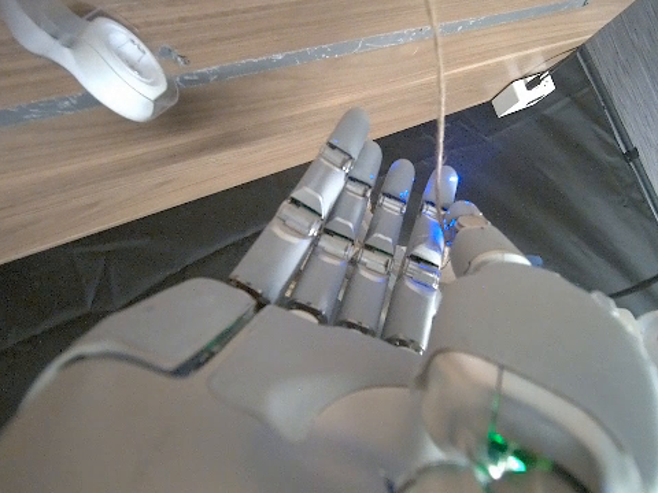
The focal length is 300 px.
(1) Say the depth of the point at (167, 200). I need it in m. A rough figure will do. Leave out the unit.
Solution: 0.49
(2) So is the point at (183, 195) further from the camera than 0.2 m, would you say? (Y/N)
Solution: Y
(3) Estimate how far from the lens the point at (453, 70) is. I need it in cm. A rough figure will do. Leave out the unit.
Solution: 49
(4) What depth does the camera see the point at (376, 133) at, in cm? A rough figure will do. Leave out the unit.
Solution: 60
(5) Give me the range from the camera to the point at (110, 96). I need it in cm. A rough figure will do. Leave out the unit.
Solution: 21
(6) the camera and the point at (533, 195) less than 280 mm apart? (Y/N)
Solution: N
